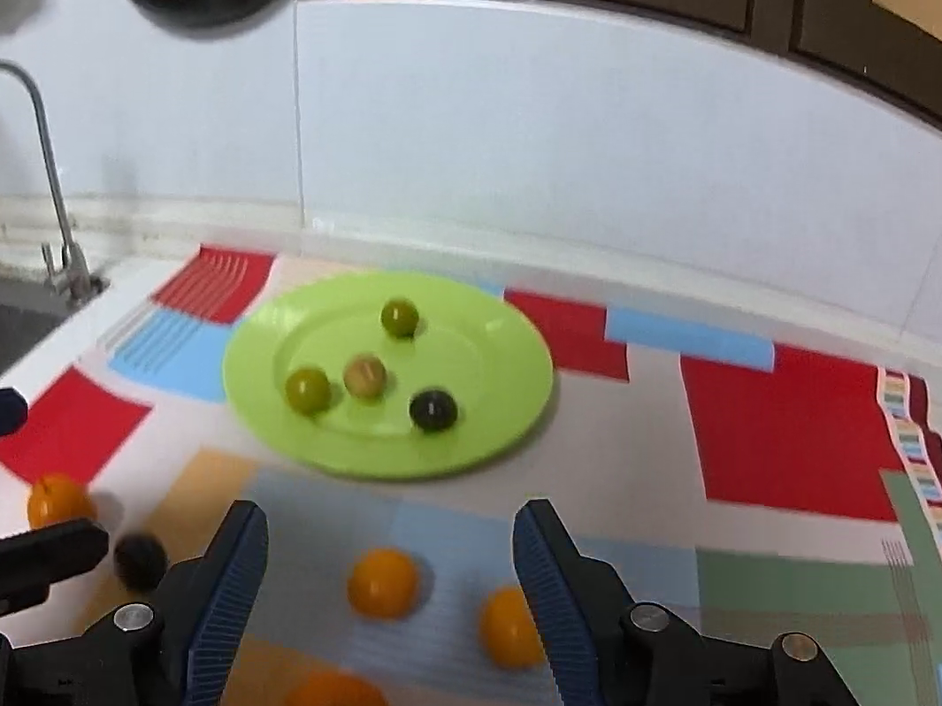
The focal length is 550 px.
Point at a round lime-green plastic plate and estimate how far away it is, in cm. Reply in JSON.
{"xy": [498, 438], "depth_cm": 29.9}
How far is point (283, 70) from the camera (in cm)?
39.8
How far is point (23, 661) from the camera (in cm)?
6.3
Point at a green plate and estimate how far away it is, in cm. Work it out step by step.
Location: (515, 375)
Edges: (221, 366), (553, 386)
Apparent size = sqrt((553 - 221)^2 + (386 - 366)^2) = 333 px
Physical size: about 21.5 cm
Depth = focal length * physical size / apparent size = 550 * 21.5 / 333 = 35.5 cm
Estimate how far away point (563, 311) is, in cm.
41.8
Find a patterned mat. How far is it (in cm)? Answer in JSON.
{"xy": [788, 438], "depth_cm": 31.6}
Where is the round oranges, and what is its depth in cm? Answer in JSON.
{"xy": [382, 581], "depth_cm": 21.9}
